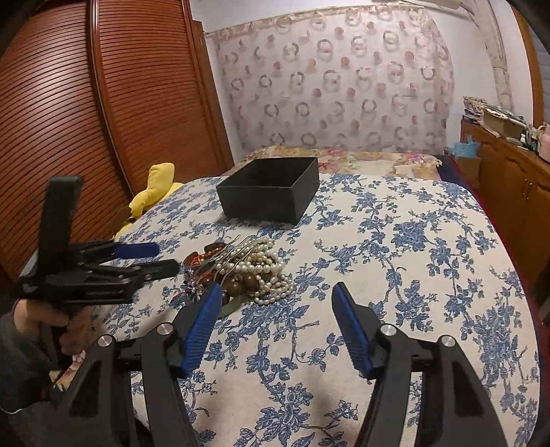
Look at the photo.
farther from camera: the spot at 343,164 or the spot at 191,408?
the spot at 343,164
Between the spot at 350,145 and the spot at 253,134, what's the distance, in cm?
103.4 centimetres
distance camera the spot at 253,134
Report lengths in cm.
224.9 centimetres
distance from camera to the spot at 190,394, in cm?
12.7 centimetres
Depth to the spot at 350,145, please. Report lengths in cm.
197.7 centimetres
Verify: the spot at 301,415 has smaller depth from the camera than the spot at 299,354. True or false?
true
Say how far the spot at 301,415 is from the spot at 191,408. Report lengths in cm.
8.7 centimetres
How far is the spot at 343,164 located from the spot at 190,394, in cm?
127.9 centimetres
